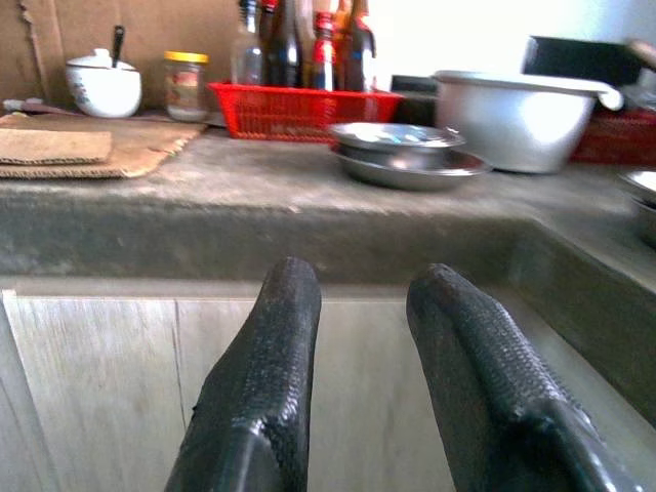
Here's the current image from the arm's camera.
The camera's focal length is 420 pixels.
> At what distance from the camera does the spot at [312, 286] appear?
approximately 0.092m
> Distance of the spot at [499, 314] relative to the spot at [154, 124]?
approximately 0.753m
> Farther one, the spot at [127, 32] or the spot at [111, 256]?
the spot at [127, 32]
> what depth is the spot at [268, 179] at
approximately 0.443m
> Does the gap between the lens and the spot at [499, 314] exceed 0.041m?
yep
> Let me know the depth of the spot at [154, 124].
approximately 0.716m
